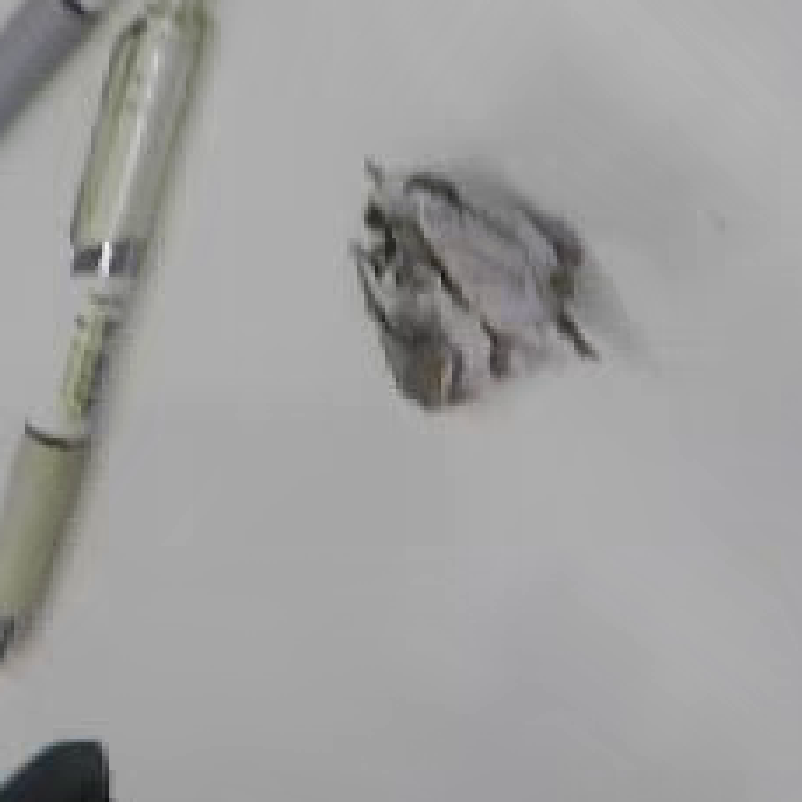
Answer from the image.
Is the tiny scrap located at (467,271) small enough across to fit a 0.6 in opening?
No

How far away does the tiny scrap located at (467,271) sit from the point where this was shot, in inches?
11.4

